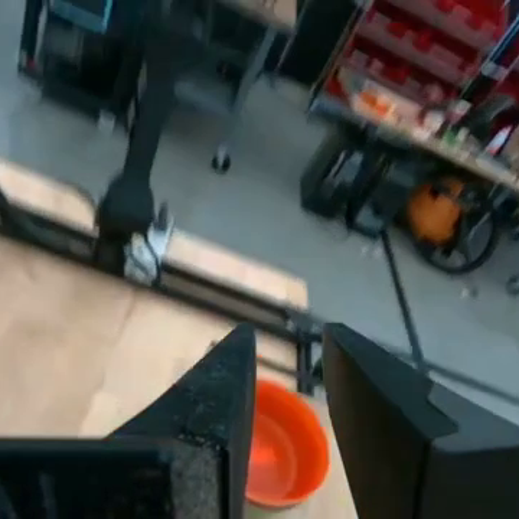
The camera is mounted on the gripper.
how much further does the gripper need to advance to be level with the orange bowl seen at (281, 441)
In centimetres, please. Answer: 26.2
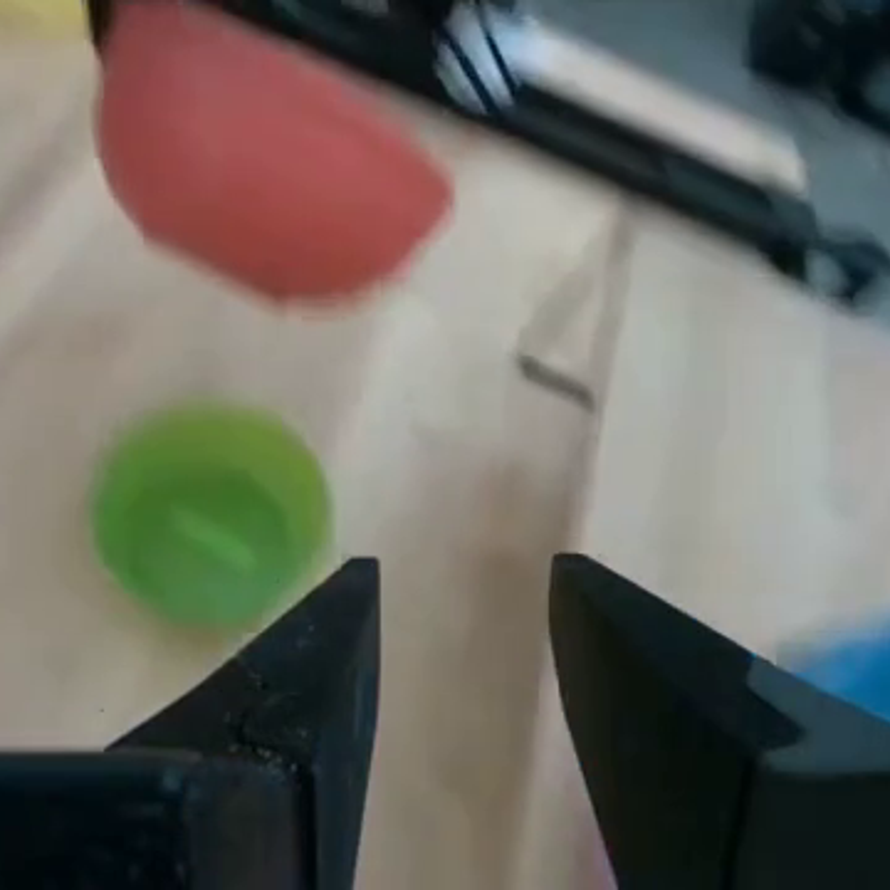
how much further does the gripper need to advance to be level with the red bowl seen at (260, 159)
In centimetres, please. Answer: 19.4
